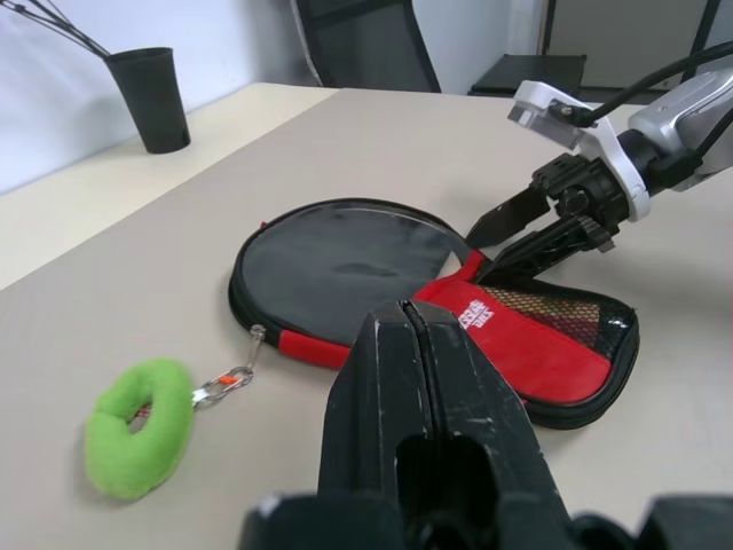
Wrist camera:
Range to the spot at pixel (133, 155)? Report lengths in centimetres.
61.9
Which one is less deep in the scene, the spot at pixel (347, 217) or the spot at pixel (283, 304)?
spot at pixel (283, 304)
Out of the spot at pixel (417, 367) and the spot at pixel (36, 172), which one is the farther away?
spot at pixel (36, 172)
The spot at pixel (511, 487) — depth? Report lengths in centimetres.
6.1
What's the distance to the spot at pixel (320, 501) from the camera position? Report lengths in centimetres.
5.3
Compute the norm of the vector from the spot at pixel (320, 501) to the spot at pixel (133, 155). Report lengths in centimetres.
67.8
